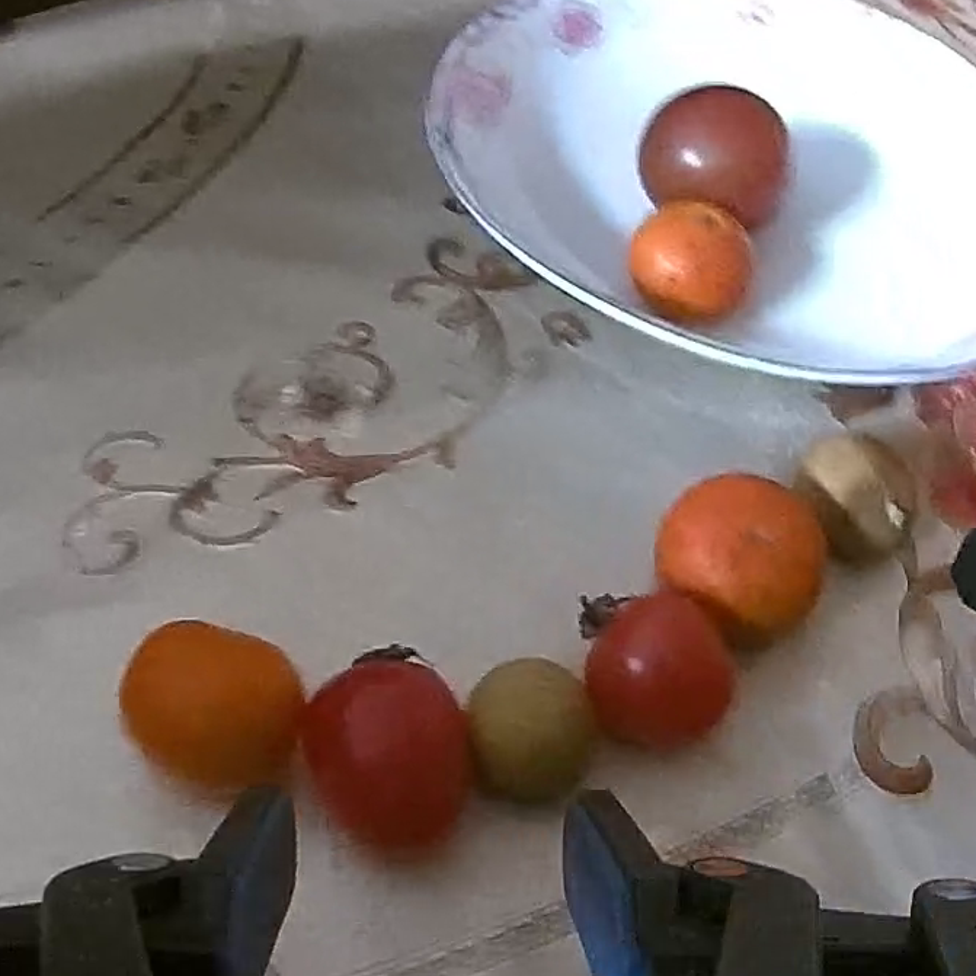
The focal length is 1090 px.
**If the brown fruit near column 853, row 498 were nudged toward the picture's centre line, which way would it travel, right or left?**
Left

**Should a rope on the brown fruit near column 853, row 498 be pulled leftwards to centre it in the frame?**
Yes

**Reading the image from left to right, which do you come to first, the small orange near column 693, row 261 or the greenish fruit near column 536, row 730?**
The greenish fruit

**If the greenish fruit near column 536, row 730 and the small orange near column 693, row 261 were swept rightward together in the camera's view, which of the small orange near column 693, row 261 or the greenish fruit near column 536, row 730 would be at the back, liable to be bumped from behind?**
The greenish fruit

